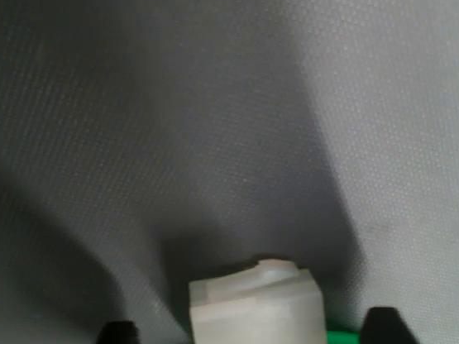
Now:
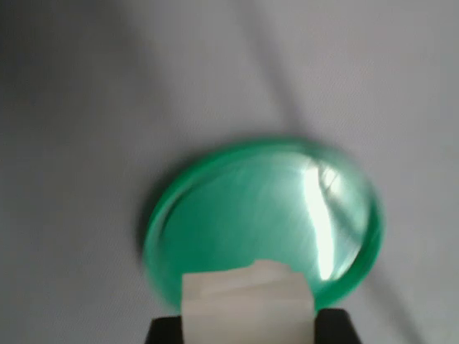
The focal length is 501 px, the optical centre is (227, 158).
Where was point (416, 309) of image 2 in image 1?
out of view
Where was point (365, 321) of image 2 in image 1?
out of view
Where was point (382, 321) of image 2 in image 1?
out of view
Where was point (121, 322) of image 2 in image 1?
out of view
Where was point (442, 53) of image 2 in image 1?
out of view
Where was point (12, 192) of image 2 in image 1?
out of view
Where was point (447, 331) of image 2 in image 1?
out of view
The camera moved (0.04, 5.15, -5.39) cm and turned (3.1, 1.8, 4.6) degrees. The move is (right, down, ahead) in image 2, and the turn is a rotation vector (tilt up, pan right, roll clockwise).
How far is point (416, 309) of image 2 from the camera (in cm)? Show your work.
Match in image 1: out of view, so can't triangulate
Estimated depth ≈ 23.9 cm
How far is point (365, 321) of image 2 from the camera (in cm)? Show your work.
Match in image 1: out of view, so can't triangulate
Estimated depth ≈ 23.8 cm
